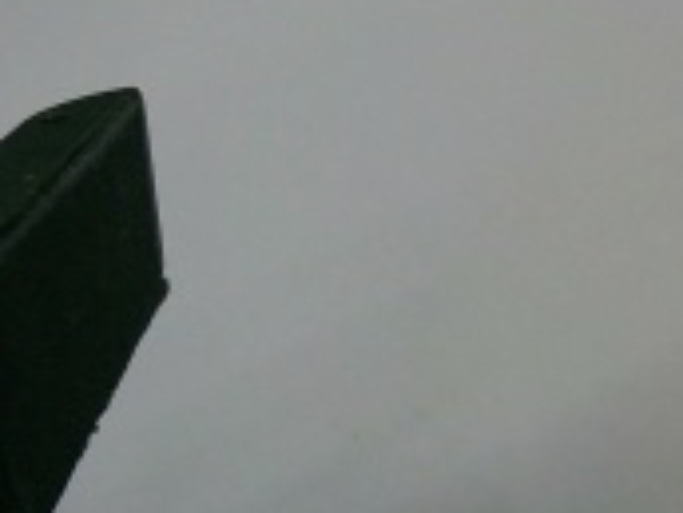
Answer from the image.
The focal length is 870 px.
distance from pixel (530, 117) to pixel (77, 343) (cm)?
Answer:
18.7cm
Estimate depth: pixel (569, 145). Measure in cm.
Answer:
24.0cm
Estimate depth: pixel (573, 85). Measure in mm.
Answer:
259mm
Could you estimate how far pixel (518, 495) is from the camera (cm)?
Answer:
17.4cm
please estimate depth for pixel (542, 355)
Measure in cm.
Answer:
19.5cm
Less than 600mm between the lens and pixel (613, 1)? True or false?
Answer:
true
